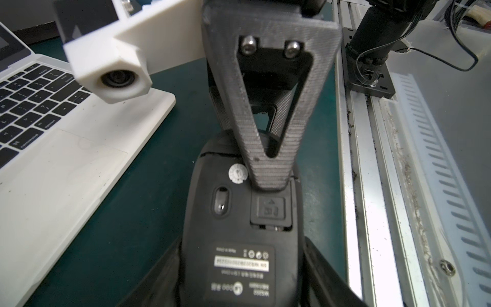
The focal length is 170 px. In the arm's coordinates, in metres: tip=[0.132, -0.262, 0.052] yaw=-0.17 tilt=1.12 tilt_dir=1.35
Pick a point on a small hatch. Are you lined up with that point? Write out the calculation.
Small hatch: at (270, 209)
Going straight down, the gripper lands at: (243, 246)
Offset right in the picture ≈ 0.009 m
Offset up in the picture ≈ 0.010 m
Picture right, in the arm's axes = (cos(yaw), sin(yaw)) = (cos(-0.17), sin(-0.17)) = (0.986, -0.169)
Picture up, in the arm's axes = (-sin(yaw), cos(yaw)) = (0.169, 0.986)
Move = offset right × picture right + offset up × picture up = 0.009 × (0.986, -0.169) + 0.010 × (0.169, 0.986) = (0.011, 0.008) m
New position = tip + move = (0.132, -0.262) + (0.011, 0.008) = (0.143, -0.254) m
Distance to move = √(0.011² + 0.008²) = 0.014 m
Lined up (within 0.02 m)? 0.014 < 0.02, so yes
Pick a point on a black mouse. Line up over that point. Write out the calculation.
Black mouse: at (238, 238)
Going straight down, the gripper lands at: (243, 246)
Offset right in the picture ≈ -0.005 m
Offset up in the picture ≈ -0.001 m
Picture right, in the arm's axes = (cos(yaw), sin(yaw)) = (cos(-0.17), sin(-0.17)) = (0.986, -0.169)
Picture up, in the arm's axes = (-sin(yaw), cos(yaw)) = (0.169, 0.986)
Move = offset right × picture right + offset up × picture up = -0.005 × (0.986, -0.169) + (-0.001) × (0.169, 0.986) = (-0.005, 0.000) m
New position = tip + move = (0.132, -0.262) + (-0.005, 0.000) = (0.127, -0.262) m
Distance to move = √((-0.005)² + 0.000²) = 0.005 m
Lined up already (within 0.02 m)? 0.005 < 0.02, so yes
